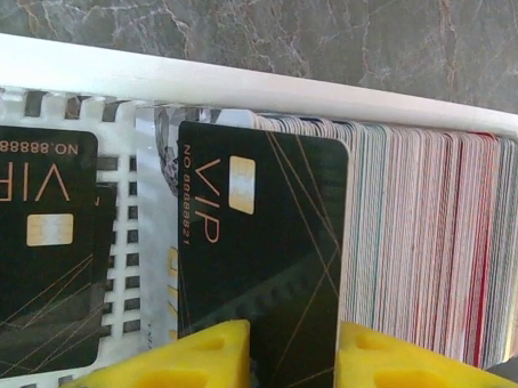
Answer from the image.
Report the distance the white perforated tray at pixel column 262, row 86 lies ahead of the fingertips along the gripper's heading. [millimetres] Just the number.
38

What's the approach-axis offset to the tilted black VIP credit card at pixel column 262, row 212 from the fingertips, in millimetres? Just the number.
7

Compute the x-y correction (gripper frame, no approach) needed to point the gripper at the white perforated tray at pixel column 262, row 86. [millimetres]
left by 7 / up by 44

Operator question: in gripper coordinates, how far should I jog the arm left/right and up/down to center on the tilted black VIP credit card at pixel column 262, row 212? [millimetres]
left by 6 / up by 27

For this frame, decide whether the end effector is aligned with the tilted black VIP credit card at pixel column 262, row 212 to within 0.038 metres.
yes

